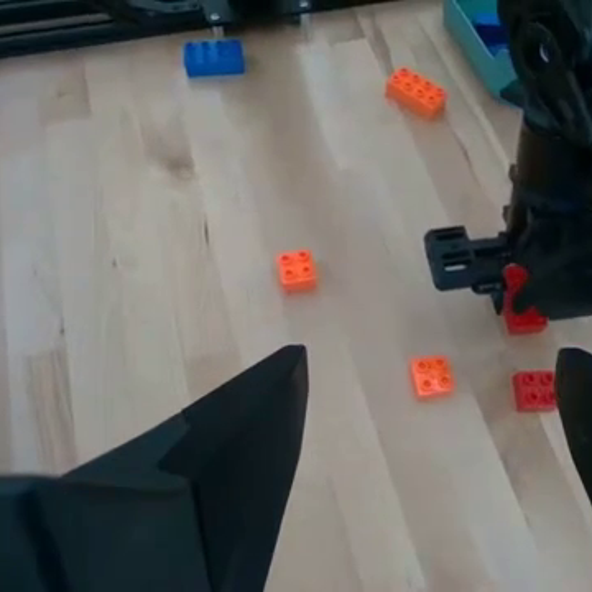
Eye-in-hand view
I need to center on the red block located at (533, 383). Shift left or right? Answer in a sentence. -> The red block located at (533, 383) lies to the gripper's right.
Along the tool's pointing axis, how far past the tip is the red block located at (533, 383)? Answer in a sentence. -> The remaining forward travel before the fingers are even with the red block located at (533, 383) is 30.9cm.
